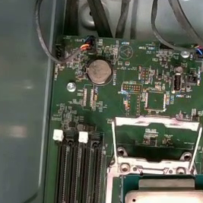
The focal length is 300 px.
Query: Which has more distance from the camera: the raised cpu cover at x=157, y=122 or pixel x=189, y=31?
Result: the raised cpu cover at x=157, y=122
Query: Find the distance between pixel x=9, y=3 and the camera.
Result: 0.189 meters
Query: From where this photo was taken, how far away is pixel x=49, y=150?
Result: 0.265 meters
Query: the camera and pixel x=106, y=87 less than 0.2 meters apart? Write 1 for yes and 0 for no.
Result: 0
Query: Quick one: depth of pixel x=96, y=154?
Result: 0.254 meters
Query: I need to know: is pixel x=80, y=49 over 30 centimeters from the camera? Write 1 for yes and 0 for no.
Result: 0
